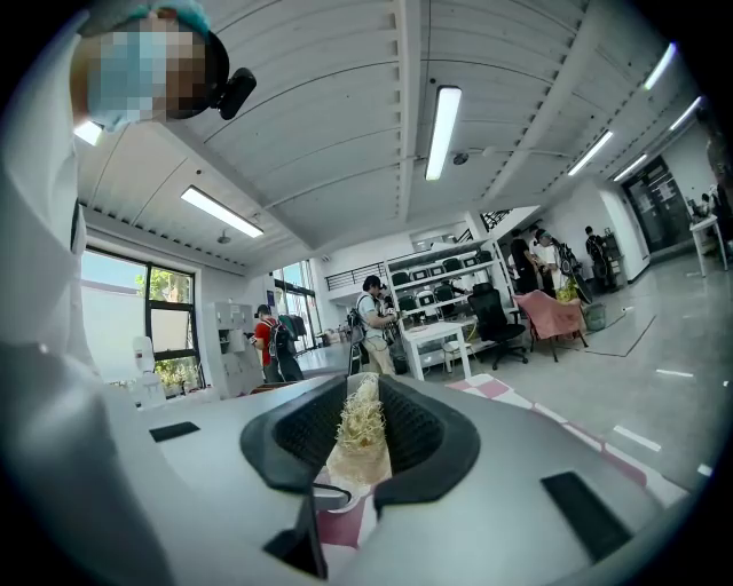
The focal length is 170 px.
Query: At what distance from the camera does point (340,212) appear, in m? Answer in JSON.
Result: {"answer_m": 2.786}
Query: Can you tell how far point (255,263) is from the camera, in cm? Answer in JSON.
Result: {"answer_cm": 367.3}
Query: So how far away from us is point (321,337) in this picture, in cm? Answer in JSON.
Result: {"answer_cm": 488.0}
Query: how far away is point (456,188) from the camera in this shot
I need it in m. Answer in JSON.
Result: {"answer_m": 2.634}
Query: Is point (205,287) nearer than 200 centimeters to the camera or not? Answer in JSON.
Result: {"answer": false}
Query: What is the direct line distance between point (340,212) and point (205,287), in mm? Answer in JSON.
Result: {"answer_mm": 2885}
